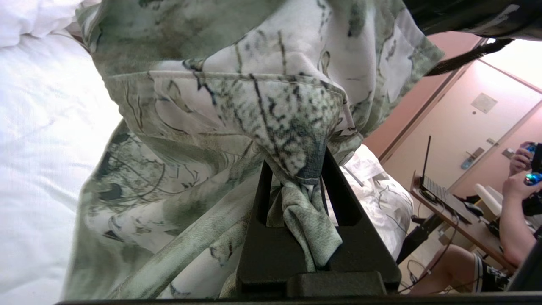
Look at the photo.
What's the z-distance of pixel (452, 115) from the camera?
3.45 m
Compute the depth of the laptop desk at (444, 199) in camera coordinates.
1.19 m
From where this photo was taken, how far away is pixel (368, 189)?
1.23 m
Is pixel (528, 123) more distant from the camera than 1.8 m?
yes
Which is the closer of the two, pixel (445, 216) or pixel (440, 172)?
pixel (445, 216)
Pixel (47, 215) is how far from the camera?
0.42 m
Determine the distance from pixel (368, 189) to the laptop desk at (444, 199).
0.33 m
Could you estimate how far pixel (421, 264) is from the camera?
2.30 m
